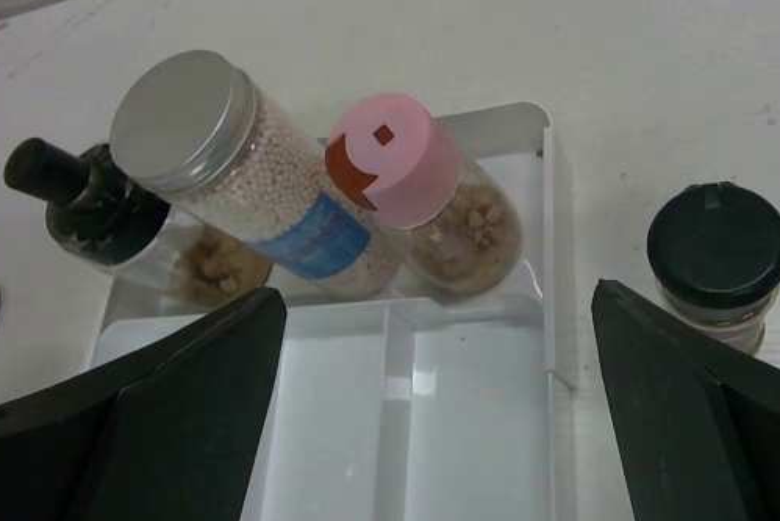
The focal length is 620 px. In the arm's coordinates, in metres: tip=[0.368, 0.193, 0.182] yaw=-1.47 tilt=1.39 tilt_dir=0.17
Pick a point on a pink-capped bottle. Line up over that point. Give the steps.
Pink-capped bottle: at (449, 219)
Where the gripper would land: (561, 405)
Gap right in the picture ≈ -0.032 m
Gap up in the picture ≈ 0.072 m
Picture right, in the arm's axes = (cos(yaw), sin(yaw)) = (cos(-1.47), sin(-1.47)) = (0.101, -0.995)
Picture up, in the arm's axes = (-sin(yaw), cos(yaw)) = (0.995, 0.101)
Move = gap right · picture right + gap up · picture up = -0.032 · (0.101, -0.995) + 0.072 · (0.995, 0.101) = (0.068, 0.039) m
New position = tip + move = (0.368, 0.193) + (0.068, 0.039) = (0.436, 0.232) m
Length of the move = √(0.068² + 0.039²) = 0.078 m
Lined up to begin with (within 0.02 m)? 0.078 ≥ 0.02, so no
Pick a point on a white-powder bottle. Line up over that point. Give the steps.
White-powder bottle: at (199, 135)
Where the gripper would land: (561, 405)
Gap right in the picture ≈ -0.093 m
Gap up in the picture ≈ 0.076 m
Picture right, in the arm's axes = (cos(yaw), sin(yaw)) = (cos(-1.47), sin(-1.47)) = (0.101, -0.995)
Picture up, in the arm's axes = (-sin(yaw), cos(yaw)) = (0.995, 0.101)
Move = gap right · picture right + gap up · picture up = -0.093 · (0.101, -0.995) + 0.076 · (0.995, 0.101) = (0.066, 0.100) m
New position = tip + move = (0.368, 0.193) + (0.066, 0.100) = (0.434, 0.293) m
Length of the move = √(0.066² + 0.100²) = 0.120 m
Lined up to begin with (within 0.02 m)? 0.120 ≥ 0.02, so no
